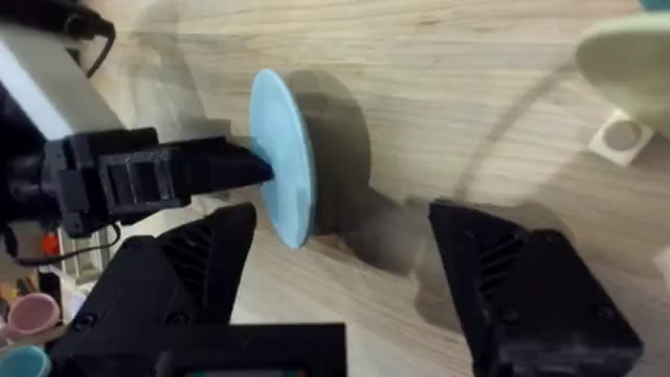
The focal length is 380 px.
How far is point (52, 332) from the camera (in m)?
0.56
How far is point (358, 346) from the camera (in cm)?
26.2
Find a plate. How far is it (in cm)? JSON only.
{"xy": [283, 157], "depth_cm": 24.7}
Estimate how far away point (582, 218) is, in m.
0.17
